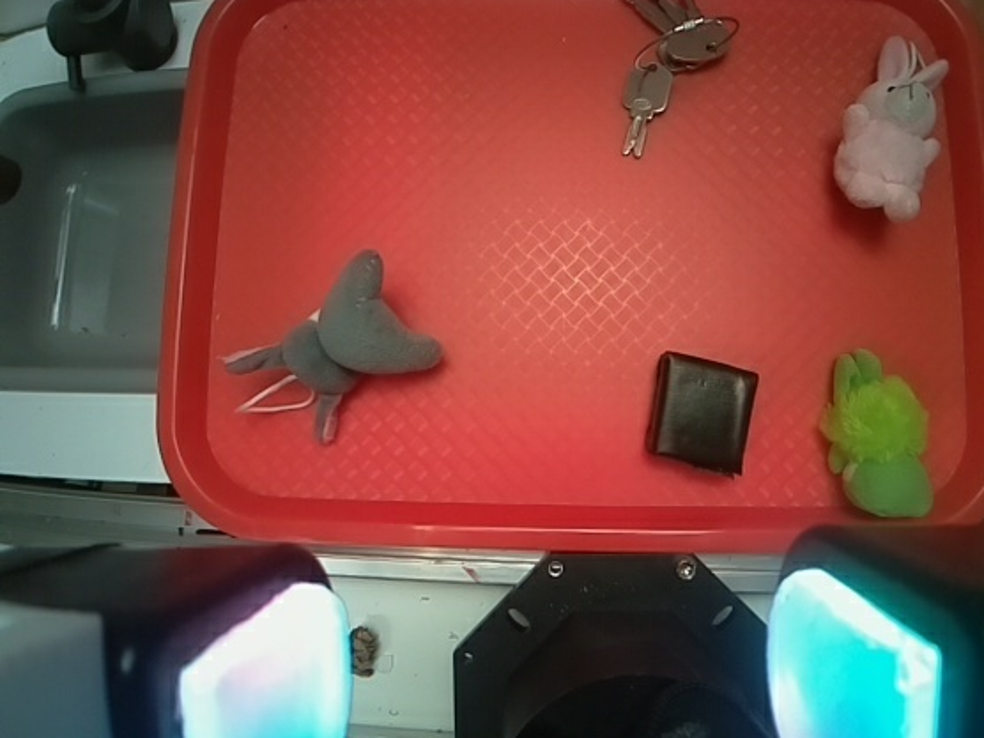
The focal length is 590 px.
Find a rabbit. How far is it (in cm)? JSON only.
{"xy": [887, 151], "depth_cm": 25.4}
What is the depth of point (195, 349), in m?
0.28
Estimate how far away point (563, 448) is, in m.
0.28
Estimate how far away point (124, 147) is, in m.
0.30
